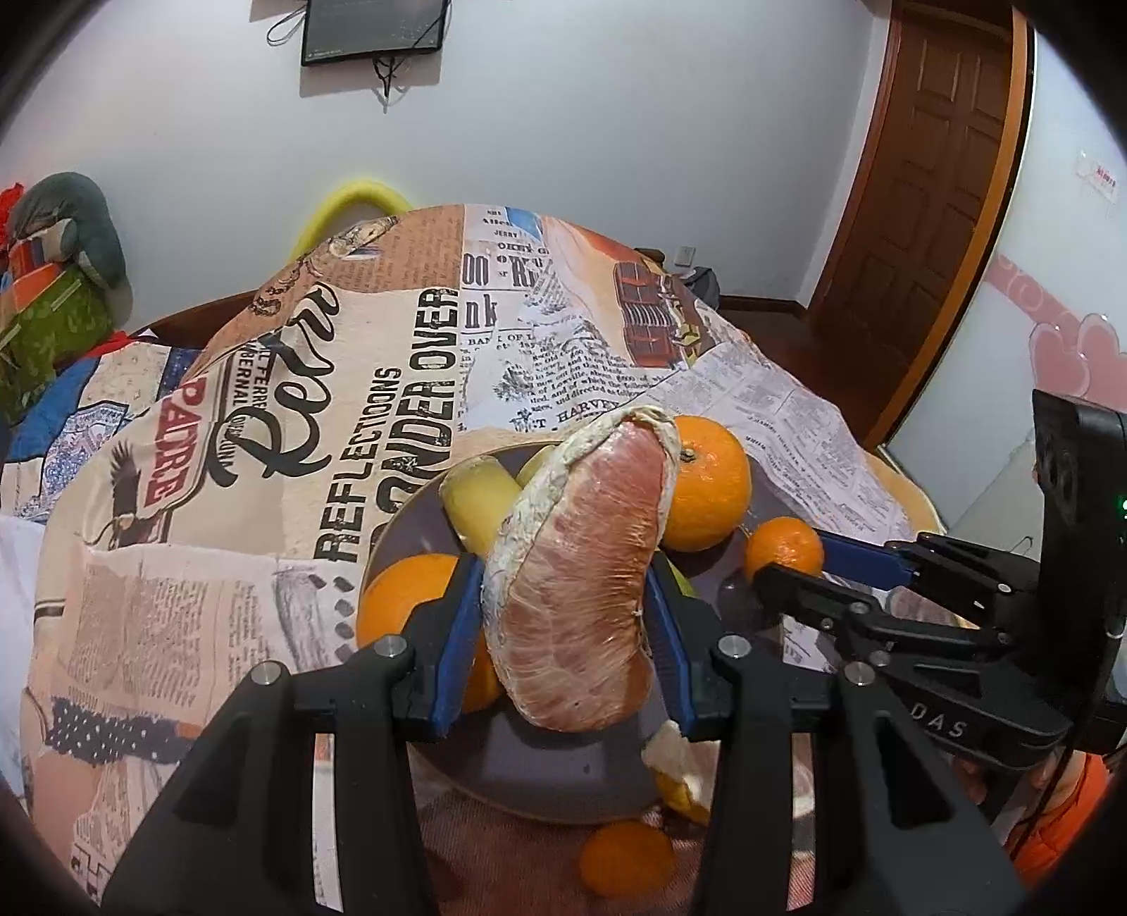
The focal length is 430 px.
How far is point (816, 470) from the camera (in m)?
0.303
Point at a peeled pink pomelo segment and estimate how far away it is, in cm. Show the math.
Pixel: (577, 542)
Opposite edges: (489, 554), (644, 573)
Size in pixels = √((644 - 489)² + (573 - 554)²) = 156 px
True size ≈ 3.9 cm
Distance from the camera = focal length × true size / size in pixels = 430 × 3.9 / 156 = 10.8 cm
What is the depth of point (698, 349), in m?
0.398
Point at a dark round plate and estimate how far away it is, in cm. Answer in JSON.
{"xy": [530, 771], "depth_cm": 13.3}
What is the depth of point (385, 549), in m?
0.185
